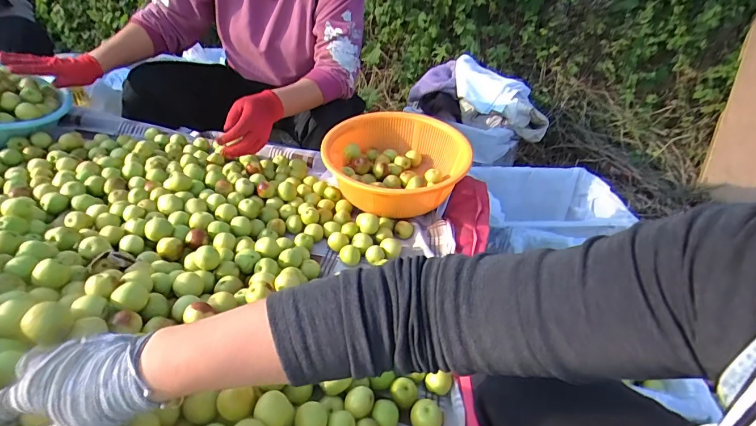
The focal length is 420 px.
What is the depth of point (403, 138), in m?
0.71
